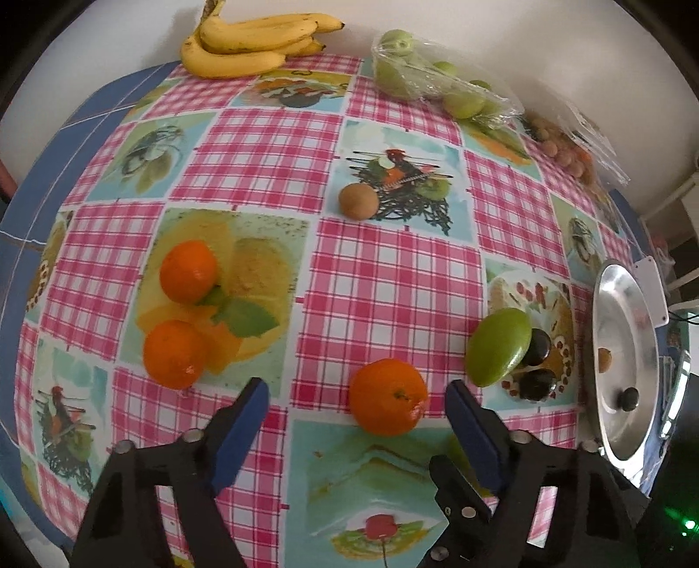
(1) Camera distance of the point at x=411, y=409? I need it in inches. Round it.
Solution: 5 inches
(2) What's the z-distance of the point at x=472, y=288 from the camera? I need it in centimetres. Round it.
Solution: 18 centimetres
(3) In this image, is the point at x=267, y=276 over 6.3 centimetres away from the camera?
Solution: yes
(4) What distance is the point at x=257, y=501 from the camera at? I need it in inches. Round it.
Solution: 5 inches
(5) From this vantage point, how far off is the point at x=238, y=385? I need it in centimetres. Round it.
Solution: 14 centimetres
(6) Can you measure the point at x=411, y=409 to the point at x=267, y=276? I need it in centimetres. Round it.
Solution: 11 centimetres
